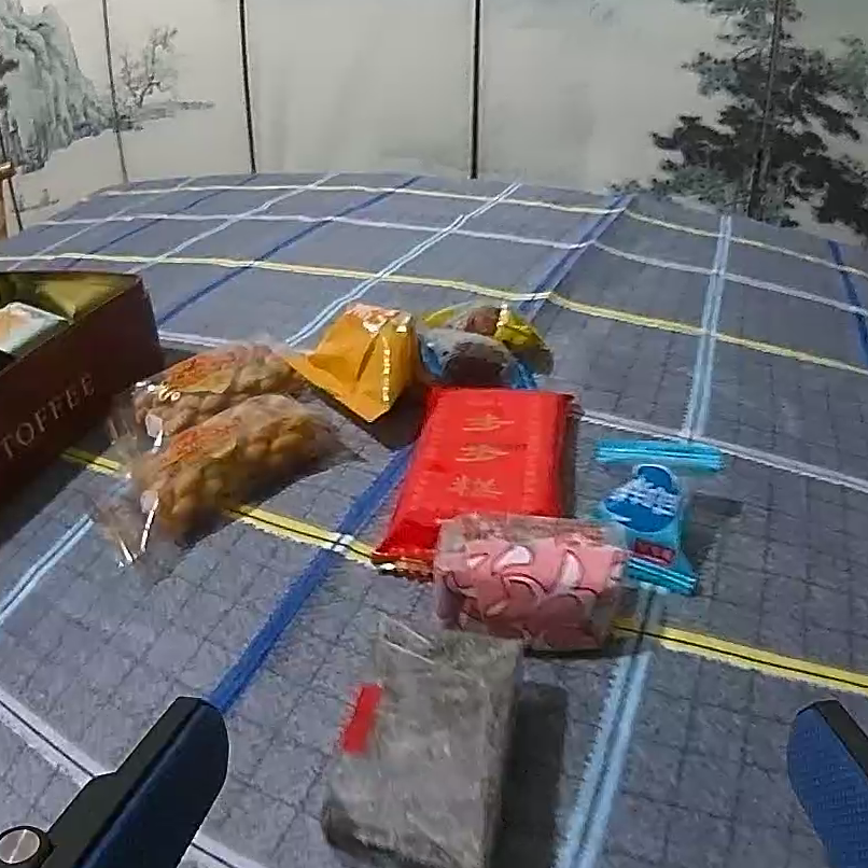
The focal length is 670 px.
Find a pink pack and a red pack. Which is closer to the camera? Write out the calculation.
Pink pack: at (532, 574), depth ≈ 17.1 cm
Red pack: at (488, 457), depth ≈ 23.8 cm
Depths: 17.1 < 23.8
Answer: pink pack
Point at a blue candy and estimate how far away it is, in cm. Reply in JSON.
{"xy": [651, 501], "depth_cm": 20.6}
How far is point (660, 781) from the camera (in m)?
0.157
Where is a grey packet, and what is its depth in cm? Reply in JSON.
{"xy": [429, 747], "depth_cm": 13.6}
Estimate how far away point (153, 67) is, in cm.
110.7
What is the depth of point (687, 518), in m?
0.235
